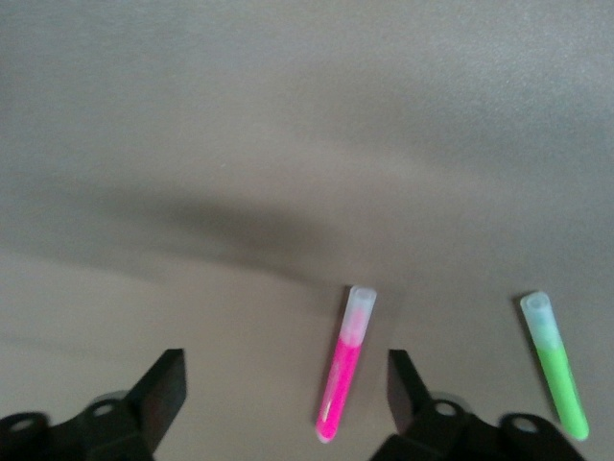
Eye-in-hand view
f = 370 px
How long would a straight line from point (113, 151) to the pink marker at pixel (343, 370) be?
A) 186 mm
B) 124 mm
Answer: A) 186 mm
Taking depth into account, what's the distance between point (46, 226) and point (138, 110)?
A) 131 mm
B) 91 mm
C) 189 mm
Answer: B) 91 mm
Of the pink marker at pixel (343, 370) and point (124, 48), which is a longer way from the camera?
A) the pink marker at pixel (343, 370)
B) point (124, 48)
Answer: A) the pink marker at pixel (343, 370)
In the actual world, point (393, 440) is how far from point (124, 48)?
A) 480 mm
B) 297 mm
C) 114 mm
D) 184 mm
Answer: D) 184 mm
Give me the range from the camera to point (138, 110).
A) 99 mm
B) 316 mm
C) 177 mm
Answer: C) 177 mm
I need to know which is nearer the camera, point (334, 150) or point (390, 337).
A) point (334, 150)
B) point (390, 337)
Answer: A) point (334, 150)
